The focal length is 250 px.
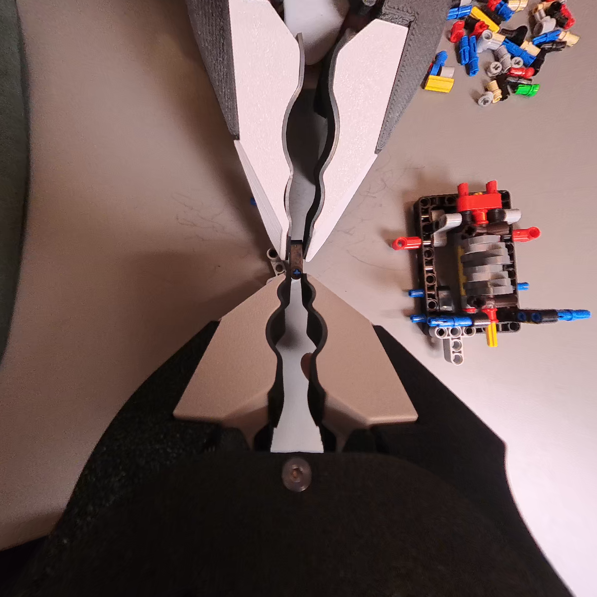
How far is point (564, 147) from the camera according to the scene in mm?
165

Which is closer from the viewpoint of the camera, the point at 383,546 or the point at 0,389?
the point at 383,546

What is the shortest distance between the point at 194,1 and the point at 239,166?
0.302 ft

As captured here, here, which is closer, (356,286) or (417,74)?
(417,74)

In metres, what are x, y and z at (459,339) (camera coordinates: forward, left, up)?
(0.147, -0.094, -0.024)

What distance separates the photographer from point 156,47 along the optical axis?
0.181m

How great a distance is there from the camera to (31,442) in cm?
17.0

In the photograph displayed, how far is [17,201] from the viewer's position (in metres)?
0.172

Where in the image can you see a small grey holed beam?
(276, 262)

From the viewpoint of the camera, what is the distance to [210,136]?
17.6 centimetres

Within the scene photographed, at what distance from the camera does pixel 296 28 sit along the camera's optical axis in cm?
10.4

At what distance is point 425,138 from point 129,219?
211mm

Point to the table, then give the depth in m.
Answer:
(367,274), 0.167 m

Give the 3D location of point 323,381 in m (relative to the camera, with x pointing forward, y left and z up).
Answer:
(0.073, -0.007, -0.024)

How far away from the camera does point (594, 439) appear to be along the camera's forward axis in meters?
0.155

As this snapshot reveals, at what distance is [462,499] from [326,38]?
163 mm

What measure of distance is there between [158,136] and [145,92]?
34 millimetres

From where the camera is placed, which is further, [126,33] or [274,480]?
[126,33]

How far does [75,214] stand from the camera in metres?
0.177

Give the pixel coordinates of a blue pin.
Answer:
(296, 273)
